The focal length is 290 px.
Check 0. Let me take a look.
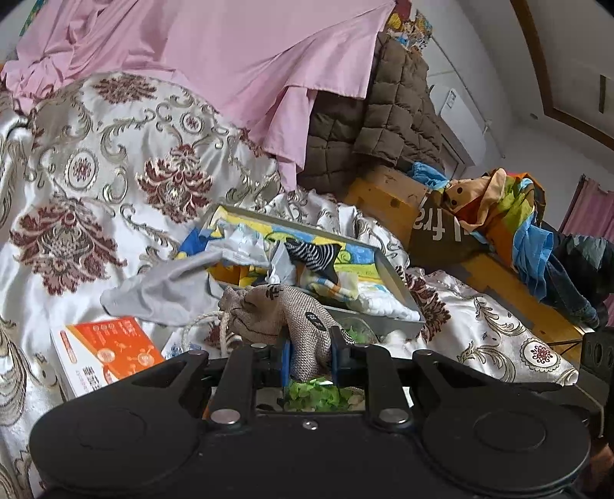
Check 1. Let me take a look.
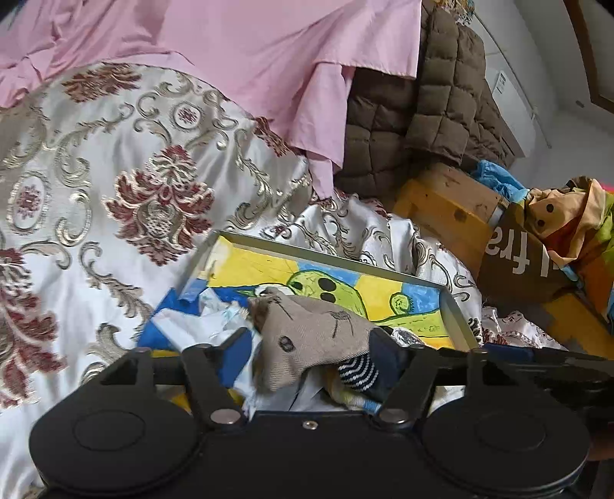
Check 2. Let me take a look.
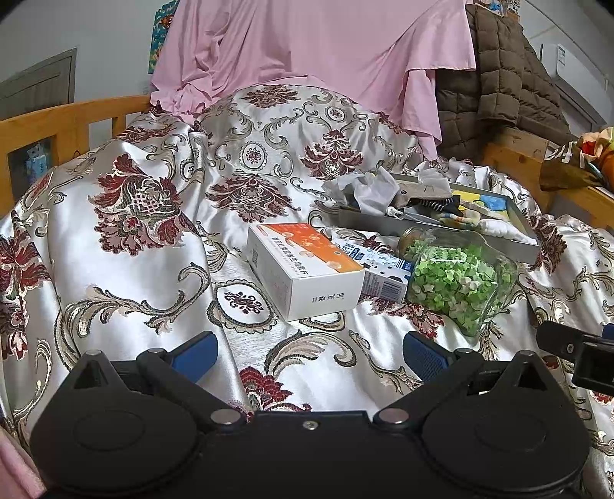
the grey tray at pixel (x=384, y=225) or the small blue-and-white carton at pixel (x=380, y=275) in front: The small blue-and-white carton
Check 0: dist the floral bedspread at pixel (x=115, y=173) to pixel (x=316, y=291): 39.5 centimeters
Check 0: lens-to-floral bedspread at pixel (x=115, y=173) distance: 39.4 centimeters
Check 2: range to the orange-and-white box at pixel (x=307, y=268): 24.6 centimeters
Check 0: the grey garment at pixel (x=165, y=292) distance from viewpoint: 25.9 centimeters
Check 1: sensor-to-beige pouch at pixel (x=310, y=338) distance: 19.4 centimeters
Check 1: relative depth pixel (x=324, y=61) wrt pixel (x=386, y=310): 17.7 centimeters
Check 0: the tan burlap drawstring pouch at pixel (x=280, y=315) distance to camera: 15.1 centimeters
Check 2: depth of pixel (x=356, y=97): 100.4 centimeters
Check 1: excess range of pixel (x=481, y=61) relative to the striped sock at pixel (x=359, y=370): 31.2 centimeters
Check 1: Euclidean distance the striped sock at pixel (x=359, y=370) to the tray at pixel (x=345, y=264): 21.4 centimeters
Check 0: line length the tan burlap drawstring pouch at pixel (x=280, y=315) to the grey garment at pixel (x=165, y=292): 16.7 centimeters
